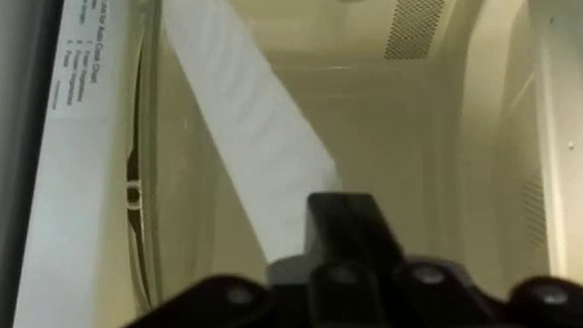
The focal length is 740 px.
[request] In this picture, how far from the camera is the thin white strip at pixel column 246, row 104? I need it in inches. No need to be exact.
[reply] about 8 in
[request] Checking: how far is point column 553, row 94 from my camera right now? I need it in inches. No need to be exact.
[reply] about 14 in
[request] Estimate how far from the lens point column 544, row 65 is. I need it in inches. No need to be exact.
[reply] about 15 in
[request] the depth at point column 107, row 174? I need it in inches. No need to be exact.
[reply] about 11 in
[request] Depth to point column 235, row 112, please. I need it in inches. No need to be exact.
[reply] about 8 in
